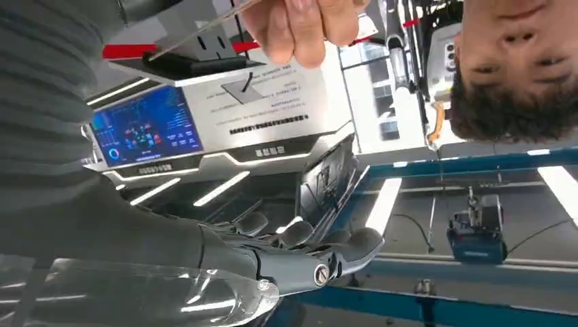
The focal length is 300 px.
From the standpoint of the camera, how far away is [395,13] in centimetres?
163.0

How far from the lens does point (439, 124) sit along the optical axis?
1656 mm
